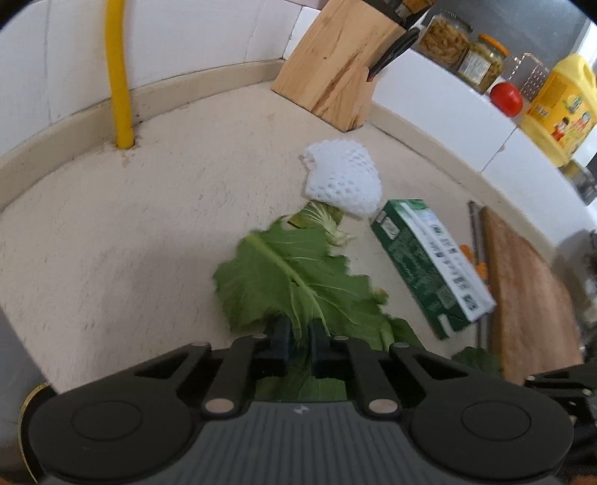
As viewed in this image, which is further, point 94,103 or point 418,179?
point 418,179

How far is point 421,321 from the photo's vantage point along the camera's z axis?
22.0cm

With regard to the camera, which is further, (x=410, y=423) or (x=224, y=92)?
(x=224, y=92)

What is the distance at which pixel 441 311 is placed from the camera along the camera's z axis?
0.21 m

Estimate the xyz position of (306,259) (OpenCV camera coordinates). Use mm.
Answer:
(4, 3, 197)

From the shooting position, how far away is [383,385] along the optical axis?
0.07 metres

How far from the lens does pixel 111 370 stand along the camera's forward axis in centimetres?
12.1

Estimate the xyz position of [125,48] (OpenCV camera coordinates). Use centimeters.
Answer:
(-17.6, -20.8, 18.0)

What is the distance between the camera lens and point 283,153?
303 millimetres

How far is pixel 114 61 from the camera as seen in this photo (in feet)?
0.53

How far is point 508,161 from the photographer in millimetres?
397

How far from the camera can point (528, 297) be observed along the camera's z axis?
10.98 inches

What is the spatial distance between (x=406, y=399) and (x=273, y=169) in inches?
9.88

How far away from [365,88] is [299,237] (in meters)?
0.30

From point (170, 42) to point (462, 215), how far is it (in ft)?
1.54

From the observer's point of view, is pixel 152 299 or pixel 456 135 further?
pixel 456 135

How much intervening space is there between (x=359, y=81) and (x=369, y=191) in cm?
21.4
